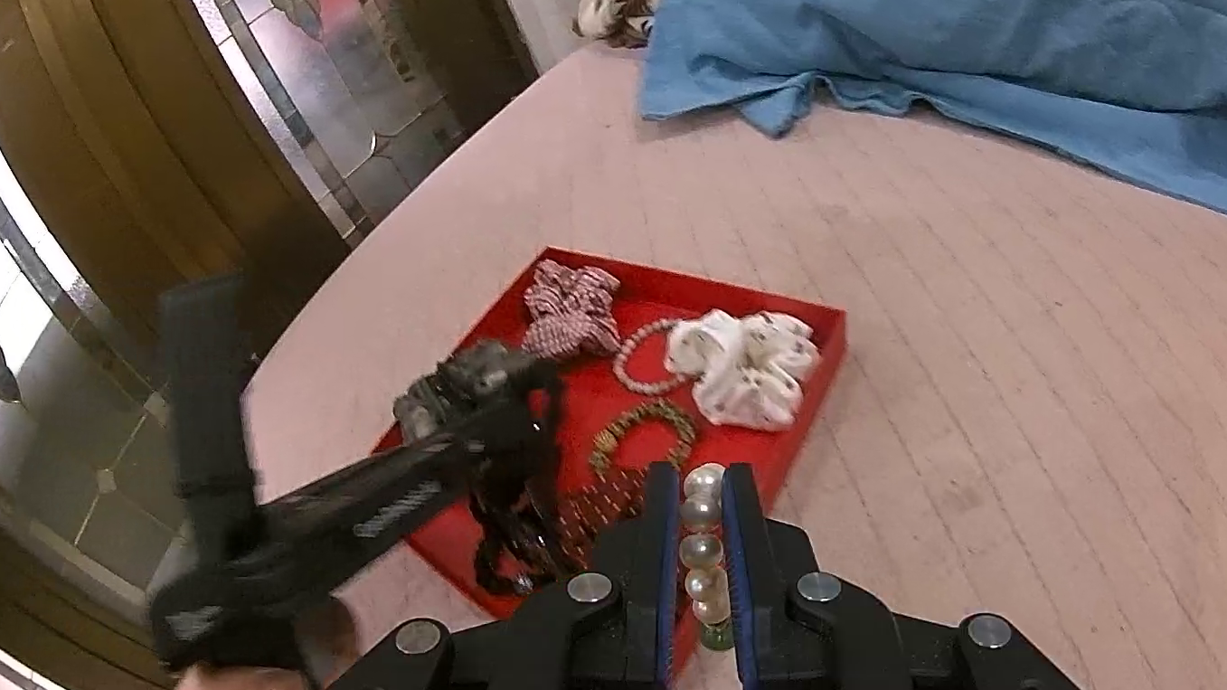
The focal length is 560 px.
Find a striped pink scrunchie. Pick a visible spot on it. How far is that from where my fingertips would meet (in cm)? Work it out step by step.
Where the fingertips would meet: at (696, 485), depth: about 12.9 cm
Striped pink scrunchie: at (567, 302), depth: about 36.8 cm
Ahead = object depth - fingertip depth = 36.8 - 12.9 = 23.9 cm
Right of the fingertips: about -8.5 cm
Down from the fingertips: about -5.7 cm
Total distance = sqrt(ahead^2 + right^2 + down^2) = sqrt(23.9^2 + (-8.5)^2 + (-5.7)^2) = 26.0 cm
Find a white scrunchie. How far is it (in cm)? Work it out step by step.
Location: (753, 363)
Edge pixels: (665, 359), (807, 376)
Size in the image = sqrt((807 - 665)^2 + (376 - 359)^2) = 143 px
Physical size: about 7.8 cm
Depth = focal length * physical size / size in the image = 560 * 7.8 / 143 = 30.5 cm
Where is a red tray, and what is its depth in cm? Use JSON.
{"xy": [647, 294], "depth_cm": 38.6}
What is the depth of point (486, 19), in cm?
100.4
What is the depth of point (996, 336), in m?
0.306
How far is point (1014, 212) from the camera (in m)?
0.369
